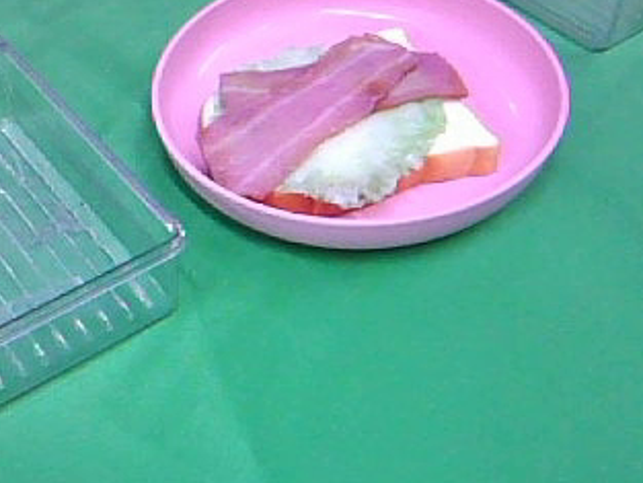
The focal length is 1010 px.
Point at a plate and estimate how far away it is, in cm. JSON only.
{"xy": [305, 7], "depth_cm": 58.6}
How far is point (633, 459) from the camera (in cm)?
40.8
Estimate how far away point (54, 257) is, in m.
0.49
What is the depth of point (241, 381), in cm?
44.0
